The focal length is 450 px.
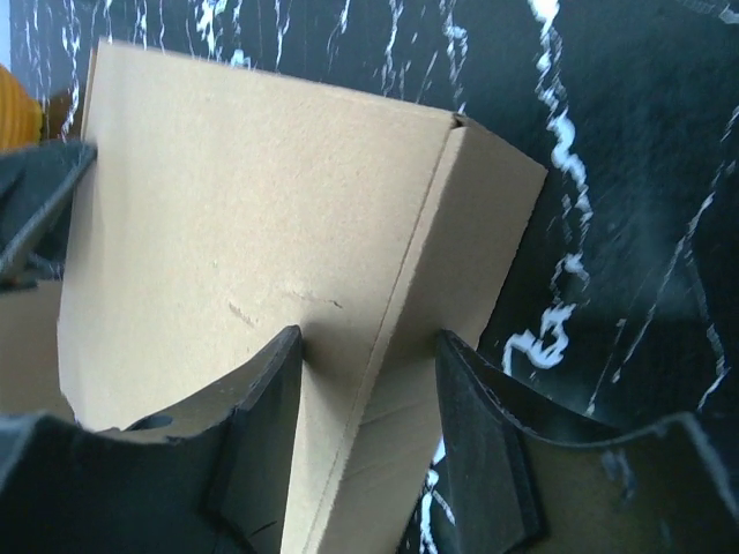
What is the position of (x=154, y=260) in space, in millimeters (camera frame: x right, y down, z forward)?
(-104, -10, 213)

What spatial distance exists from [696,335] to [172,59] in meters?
0.229

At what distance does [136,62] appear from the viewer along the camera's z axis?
223 millimetres

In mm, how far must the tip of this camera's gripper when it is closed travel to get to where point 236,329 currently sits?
54

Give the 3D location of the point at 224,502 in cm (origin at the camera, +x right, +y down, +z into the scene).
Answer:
(-2.3, 3.4, 6.9)

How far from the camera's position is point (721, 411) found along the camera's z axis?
126 mm

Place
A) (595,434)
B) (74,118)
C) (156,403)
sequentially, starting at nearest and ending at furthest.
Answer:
(595,434), (156,403), (74,118)

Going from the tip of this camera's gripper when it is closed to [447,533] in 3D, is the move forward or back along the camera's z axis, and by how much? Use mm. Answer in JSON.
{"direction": "forward", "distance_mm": 34}

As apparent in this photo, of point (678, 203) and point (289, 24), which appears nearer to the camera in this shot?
point (678, 203)

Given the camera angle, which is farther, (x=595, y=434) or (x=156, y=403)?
(x=156, y=403)

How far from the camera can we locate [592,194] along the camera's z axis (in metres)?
0.147

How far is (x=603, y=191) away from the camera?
0.477ft

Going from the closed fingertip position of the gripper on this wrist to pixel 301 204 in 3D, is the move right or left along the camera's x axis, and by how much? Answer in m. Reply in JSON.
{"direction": "left", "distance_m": 0.021}

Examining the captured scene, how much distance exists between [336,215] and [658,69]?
0.107 m

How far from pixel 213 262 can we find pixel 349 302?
7.5cm

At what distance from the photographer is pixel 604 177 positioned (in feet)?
0.476

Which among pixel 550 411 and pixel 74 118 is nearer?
pixel 550 411

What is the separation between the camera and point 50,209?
9.61 inches

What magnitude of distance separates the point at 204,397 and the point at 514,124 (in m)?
0.139

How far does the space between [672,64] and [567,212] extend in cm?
5.1

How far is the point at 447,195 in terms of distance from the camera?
11.6 centimetres

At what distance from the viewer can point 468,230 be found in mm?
130

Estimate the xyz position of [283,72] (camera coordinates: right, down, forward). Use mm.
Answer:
(-50, -115, 246)

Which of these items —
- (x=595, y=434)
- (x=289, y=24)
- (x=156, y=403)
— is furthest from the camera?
(x=289, y=24)

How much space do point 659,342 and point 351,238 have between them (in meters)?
0.098

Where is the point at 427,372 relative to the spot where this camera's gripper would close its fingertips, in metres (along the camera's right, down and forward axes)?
(0.020, 0.011, 0.001)

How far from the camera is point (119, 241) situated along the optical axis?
0.780ft
